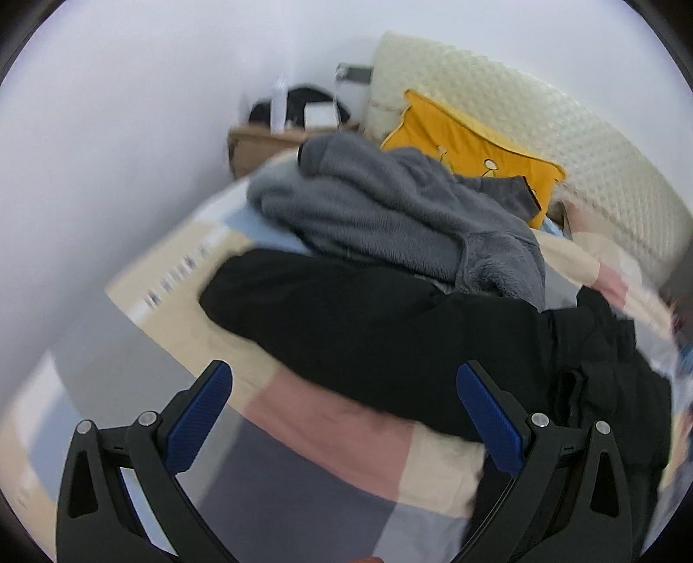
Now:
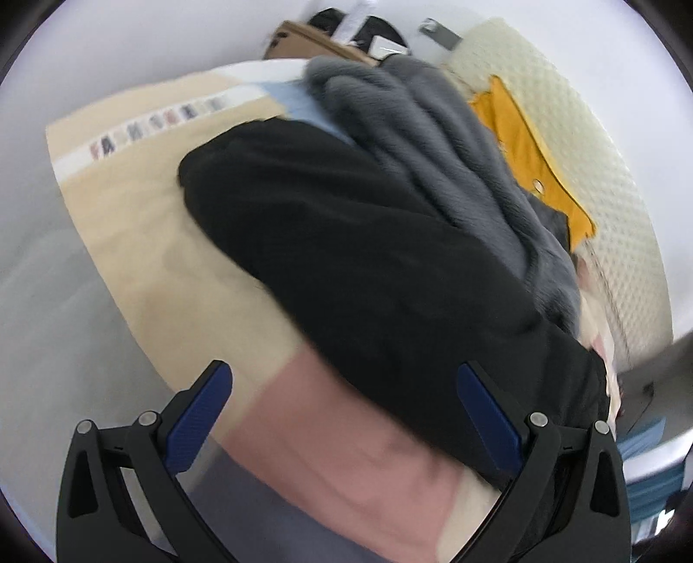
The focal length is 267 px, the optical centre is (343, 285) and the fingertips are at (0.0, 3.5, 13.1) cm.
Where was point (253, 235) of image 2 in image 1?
[241, 322]
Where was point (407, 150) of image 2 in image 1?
[324, 225]
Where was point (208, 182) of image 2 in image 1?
[214, 304]
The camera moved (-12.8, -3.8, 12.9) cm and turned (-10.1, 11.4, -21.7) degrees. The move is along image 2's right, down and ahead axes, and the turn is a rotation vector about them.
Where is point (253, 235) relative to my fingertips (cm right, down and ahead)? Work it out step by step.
Match in image 1: (241, 322)
Lens distortion: too large to triangulate
Depth by eye ≈ 14.3 cm
Right of the camera ≈ -5.1 cm
Down from the camera ≈ -2.8 cm
Offset = (right, down, depth) - fingertips = (-5.1, -2.8, 14.3) - (0.0, 3.5, 13.1) = (-5.1, -6.3, 1.2) cm
Between the fingers? no
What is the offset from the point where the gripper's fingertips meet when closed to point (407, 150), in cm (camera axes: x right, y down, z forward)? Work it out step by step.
Match in image 1: (324, 225)
Lens distortion: too large to triangulate
Depth by eye ≈ 25.8 cm
Right of the camera ≈ 7.0 cm
Down from the camera ≈ -14.8 cm
Offset = (right, down, depth) - fingertips = (7.0, -14.8, 25.8) - (0.0, 3.5, 13.1) = (7.0, -18.3, 12.7) cm
Between the fingers? no
